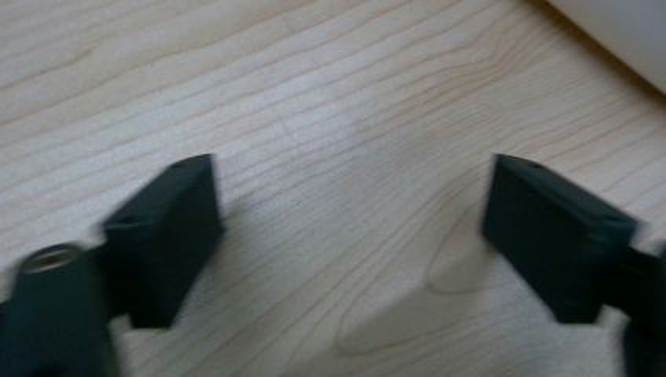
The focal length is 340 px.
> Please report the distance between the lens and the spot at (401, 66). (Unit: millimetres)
~126 millimetres
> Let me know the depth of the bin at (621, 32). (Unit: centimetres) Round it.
~12 centimetres
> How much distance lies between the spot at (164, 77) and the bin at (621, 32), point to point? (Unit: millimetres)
~159 millimetres
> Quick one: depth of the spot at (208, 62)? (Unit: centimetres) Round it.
~13 centimetres
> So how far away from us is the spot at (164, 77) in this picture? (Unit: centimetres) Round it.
~12 centimetres
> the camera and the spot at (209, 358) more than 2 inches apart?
yes
